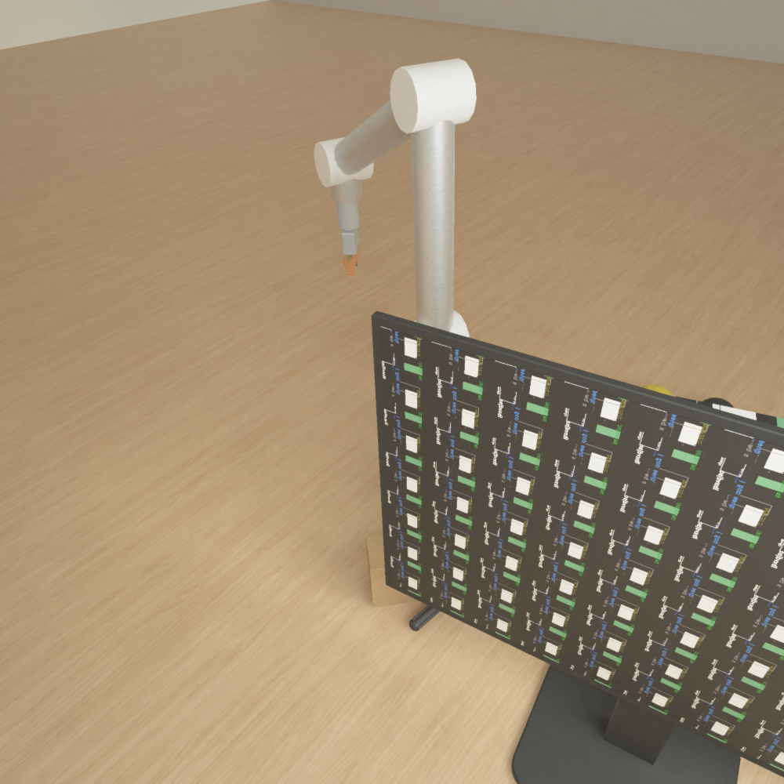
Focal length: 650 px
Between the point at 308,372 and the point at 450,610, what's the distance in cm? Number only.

68.3

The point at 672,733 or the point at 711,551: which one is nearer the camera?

point at 711,551

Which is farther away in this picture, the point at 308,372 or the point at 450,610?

point at 308,372

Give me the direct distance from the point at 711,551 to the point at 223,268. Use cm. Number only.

141.3

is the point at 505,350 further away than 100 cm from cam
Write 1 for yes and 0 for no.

0

